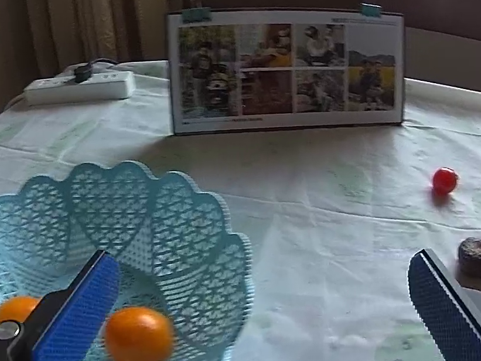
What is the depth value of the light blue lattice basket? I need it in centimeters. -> ~26.7 centimetres
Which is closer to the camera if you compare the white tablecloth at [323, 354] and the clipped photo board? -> the white tablecloth
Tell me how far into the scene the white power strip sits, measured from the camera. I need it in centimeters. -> ~49.4 centimetres
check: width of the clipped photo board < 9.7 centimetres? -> no
